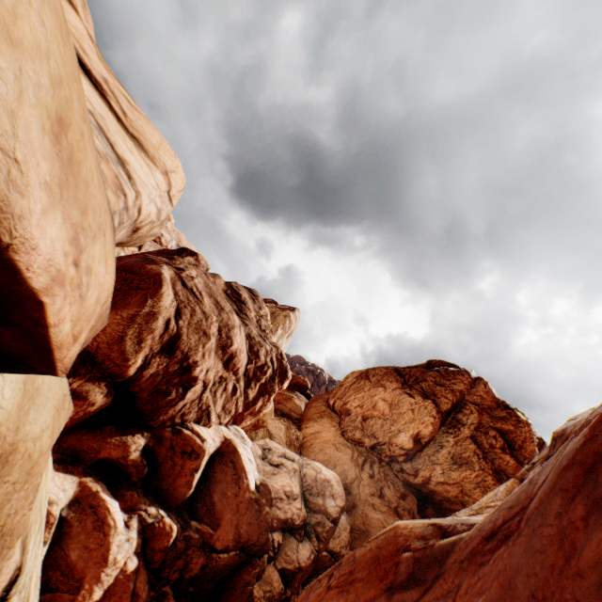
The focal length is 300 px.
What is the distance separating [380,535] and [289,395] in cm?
4131

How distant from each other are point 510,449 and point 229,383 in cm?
2621

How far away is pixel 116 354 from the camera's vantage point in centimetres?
1295

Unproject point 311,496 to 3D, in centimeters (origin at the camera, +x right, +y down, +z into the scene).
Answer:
(97, 1749, 2697)

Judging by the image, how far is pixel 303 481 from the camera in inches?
1083

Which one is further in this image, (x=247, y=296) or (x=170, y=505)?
(x=247, y=296)

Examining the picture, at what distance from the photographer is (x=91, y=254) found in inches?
57.2

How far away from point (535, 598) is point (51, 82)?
4.49m

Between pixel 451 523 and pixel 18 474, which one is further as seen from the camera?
pixel 451 523

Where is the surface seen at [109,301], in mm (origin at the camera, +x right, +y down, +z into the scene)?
(-1234, 3, 1940)

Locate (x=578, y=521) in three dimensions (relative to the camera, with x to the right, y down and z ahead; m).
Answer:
(2.16, 1.72, 2.35)

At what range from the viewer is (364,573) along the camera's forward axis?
6188 mm

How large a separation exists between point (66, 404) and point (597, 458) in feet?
19.7

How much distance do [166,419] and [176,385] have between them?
1.70 metres

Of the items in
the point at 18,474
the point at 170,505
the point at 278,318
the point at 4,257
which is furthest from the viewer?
the point at 278,318

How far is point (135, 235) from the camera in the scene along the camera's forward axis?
14.7 feet

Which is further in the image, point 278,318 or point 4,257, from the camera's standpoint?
point 278,318

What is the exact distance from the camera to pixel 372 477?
109 feet

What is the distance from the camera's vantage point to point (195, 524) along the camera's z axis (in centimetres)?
1456

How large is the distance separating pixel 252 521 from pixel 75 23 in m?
18.8

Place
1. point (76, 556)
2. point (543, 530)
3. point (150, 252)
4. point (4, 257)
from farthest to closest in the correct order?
point (150, 252) → point (76, 556) → point (543, 530) → point (4, 257)

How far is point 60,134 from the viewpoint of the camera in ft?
3.89

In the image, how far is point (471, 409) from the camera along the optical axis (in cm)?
3019
